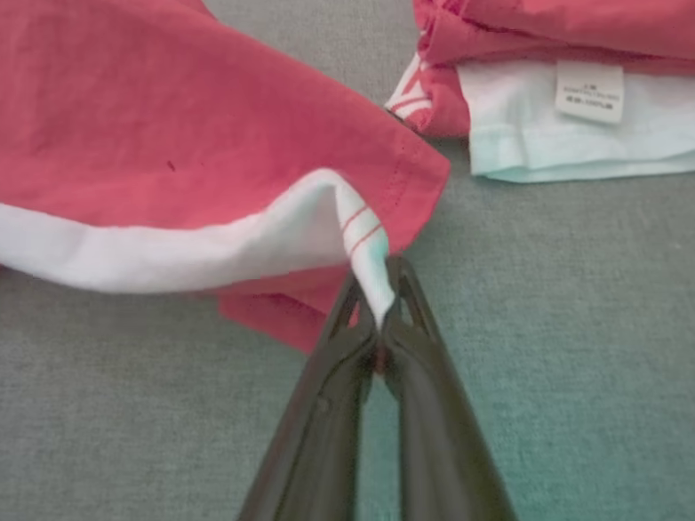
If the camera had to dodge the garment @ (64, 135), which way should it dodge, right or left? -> right
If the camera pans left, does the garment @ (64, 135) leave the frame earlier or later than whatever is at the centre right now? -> later
